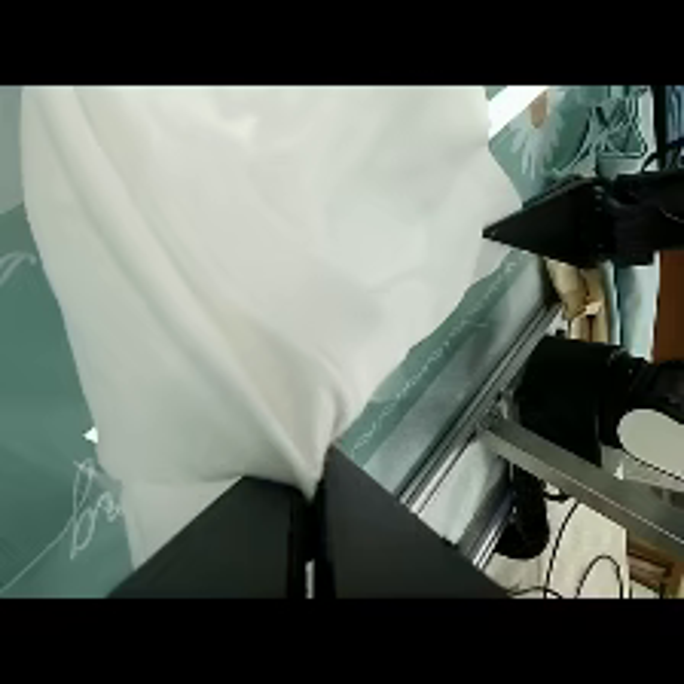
**Question:** Given 35 centimeters, is the spot at x=587, y=157 nearer the camera than that? (Y/N)
**Answer:** N

**Question:** So how far away from us is the spot at x=65, y=355 in this picture? (in centimetres)
**Answer:** 31.2

**Question:** The spot at x=90, y=487 or the spot at x=627, y=331: which one is farther away from the camera?
**Answer:** spot at x=627, y=331

**Question:** From where the camera is, is the spot at x=661, y=126 the more distant one compared to the spot at x=575, y=569? (Y/N)
**Answer:** N

**Question:** Work out how far the spot at x=587, y=309 is from the camera's viewpoint. (in centimetres)
**Answer:** 72.7

